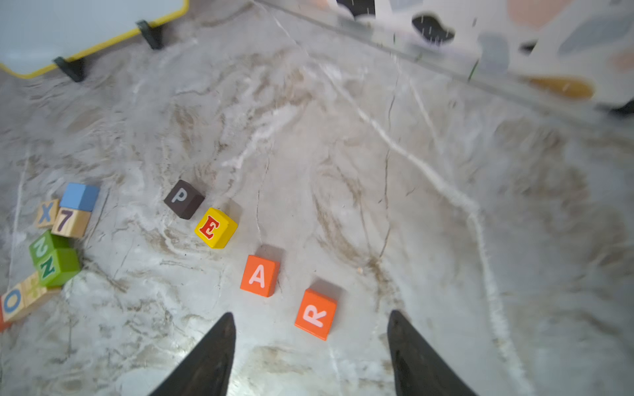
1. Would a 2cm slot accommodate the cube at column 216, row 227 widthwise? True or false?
false
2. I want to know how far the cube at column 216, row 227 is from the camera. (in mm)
219mm
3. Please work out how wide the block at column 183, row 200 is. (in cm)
3.4cm
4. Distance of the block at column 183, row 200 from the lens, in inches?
9.4in
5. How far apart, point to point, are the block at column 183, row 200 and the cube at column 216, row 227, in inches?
2.1in
